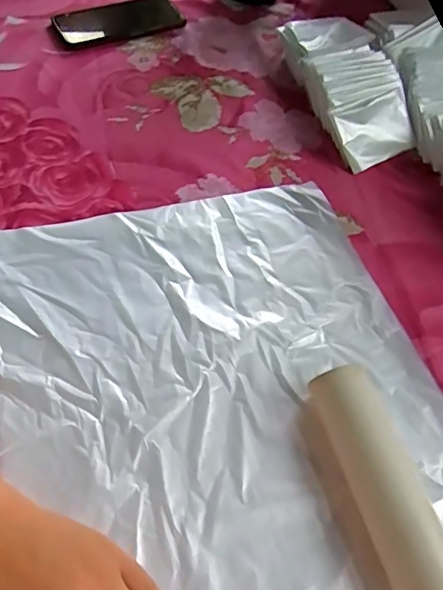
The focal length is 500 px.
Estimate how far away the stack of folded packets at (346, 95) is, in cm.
52.9
